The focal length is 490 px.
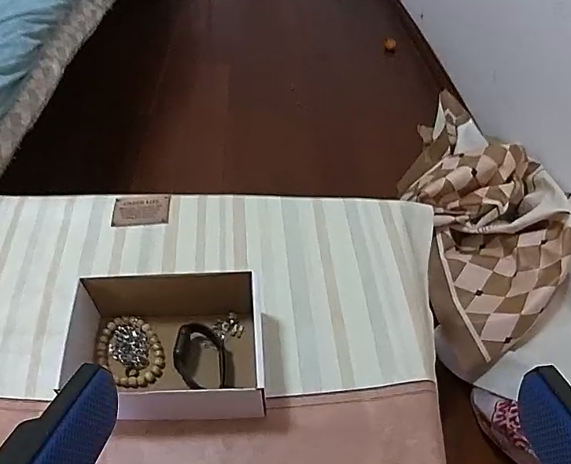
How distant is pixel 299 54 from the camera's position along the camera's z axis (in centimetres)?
175.1

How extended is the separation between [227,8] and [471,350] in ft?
6.167

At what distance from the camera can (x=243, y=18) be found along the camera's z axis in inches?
77.90

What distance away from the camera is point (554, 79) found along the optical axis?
899 mm

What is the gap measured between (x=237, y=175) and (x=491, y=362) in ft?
2.679

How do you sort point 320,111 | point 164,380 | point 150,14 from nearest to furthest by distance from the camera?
point 164,380 < point 320,111 < point 150,14

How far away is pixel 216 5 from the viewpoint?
82.15 inches

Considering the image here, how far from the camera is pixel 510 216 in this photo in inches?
36.00

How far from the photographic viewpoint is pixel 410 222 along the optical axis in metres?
0.604

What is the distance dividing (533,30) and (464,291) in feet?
2.116

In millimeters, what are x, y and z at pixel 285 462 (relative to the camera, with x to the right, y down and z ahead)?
(-2, 204, 395)

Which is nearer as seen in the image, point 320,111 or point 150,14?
point 320,111

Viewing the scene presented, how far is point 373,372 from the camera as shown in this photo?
45.3cm

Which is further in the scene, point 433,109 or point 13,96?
point 433,109

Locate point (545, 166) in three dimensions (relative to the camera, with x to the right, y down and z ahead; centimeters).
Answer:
(58.4, -14.9, 97.6)

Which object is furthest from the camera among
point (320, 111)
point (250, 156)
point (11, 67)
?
point (320, 111)

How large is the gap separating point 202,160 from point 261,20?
3.153ft

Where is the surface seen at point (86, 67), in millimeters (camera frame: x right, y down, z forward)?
(-787, -641, 1715)

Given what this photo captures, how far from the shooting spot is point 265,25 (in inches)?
75.78

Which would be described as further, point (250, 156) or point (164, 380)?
point (250, 156)

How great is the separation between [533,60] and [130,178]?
1.087 m

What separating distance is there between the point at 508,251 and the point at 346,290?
0.484 m

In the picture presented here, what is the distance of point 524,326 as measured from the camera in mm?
757
